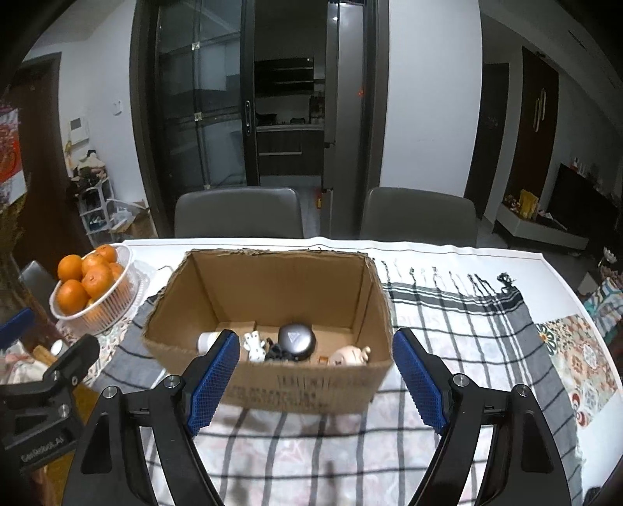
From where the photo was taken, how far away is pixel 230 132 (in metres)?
1.215

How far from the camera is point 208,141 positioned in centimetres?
124.5

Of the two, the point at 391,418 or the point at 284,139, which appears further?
the point at 284,139

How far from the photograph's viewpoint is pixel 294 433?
243 mm

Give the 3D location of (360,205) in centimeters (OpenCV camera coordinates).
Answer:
(31.4, -43.5, 160.3)

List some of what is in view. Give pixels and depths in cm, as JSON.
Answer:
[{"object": "cardboard box", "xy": [273, 374], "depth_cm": 17.9}, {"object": "plaid cloth", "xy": [460, 335], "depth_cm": 35.4}, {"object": "pinkish toy", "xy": [349, 356], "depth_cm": 25.3}, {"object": "dark round case", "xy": [297, 341], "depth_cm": 32.2}]

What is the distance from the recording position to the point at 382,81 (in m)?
0.924

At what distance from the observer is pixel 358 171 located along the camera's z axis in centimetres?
147.4

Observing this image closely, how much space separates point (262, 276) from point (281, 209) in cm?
31.9

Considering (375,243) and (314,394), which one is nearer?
(314,394)

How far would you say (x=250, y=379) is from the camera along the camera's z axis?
191 millimetres

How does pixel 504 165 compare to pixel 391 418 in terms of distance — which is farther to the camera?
pixel 504 165

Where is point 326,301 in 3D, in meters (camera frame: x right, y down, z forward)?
(0.016, 0.046, 0.329)

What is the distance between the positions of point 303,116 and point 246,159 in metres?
2.222

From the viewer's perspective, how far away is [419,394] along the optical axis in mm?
70

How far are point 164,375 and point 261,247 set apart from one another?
14.27 inches

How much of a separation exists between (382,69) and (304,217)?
158.3 cm

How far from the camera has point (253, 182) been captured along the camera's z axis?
1401 mm
